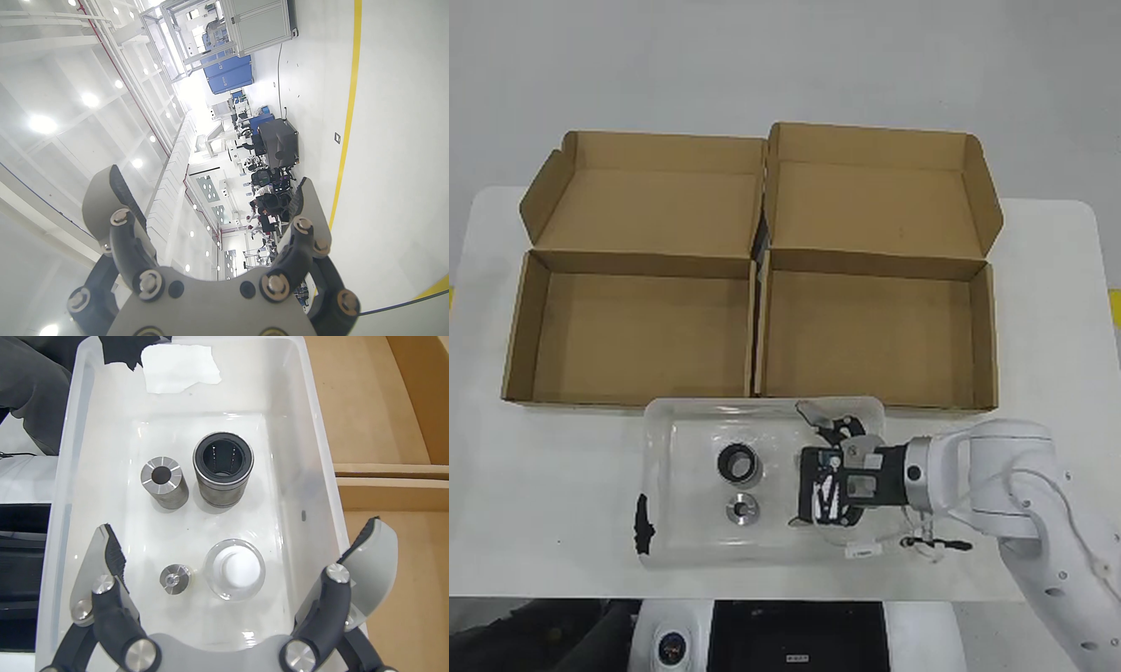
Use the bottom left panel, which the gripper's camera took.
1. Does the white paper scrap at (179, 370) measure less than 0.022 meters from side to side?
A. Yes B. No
B
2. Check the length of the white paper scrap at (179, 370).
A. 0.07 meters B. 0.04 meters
A
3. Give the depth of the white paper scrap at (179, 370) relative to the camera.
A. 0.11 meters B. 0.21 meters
B
